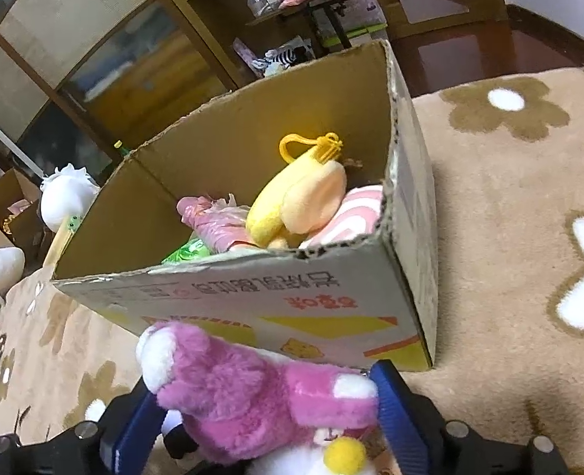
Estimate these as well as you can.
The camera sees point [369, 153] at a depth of 21.9 centimetres.
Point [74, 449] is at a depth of 5.3 centimetres.
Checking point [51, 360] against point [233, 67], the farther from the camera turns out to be point [233, 67].
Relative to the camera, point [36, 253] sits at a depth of 99.0 centimetres.
